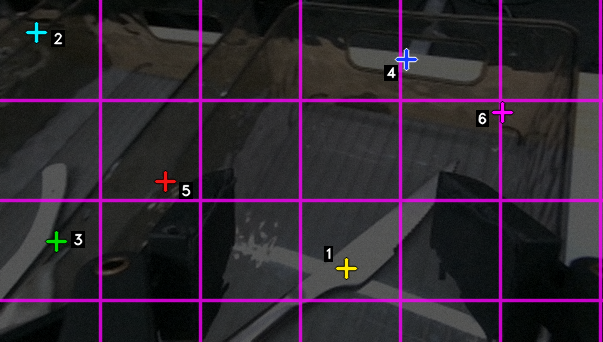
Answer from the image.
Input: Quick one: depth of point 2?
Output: 29.3 centimetres.
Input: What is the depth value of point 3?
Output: 14.9 centimetres.
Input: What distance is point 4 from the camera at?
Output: 26.7 centimetres.
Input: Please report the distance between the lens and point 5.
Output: 16.4 centimetres.
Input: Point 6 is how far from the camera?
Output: 22.8 centimetres.
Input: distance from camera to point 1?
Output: 19.7 centimetres.
